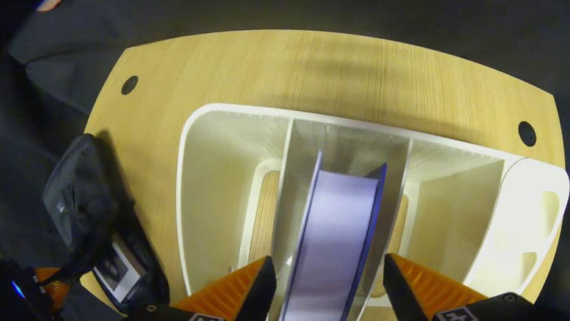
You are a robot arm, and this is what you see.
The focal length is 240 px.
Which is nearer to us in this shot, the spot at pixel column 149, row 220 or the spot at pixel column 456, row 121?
The spot at pixel column 456, row 121, by the look of it.
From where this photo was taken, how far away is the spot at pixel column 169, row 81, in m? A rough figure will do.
Estimated at 0.41 m.
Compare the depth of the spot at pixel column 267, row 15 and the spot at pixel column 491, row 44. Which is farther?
The more distant is the spot at pixel column 267, row 15.
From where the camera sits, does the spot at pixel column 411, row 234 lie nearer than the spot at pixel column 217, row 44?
Yes
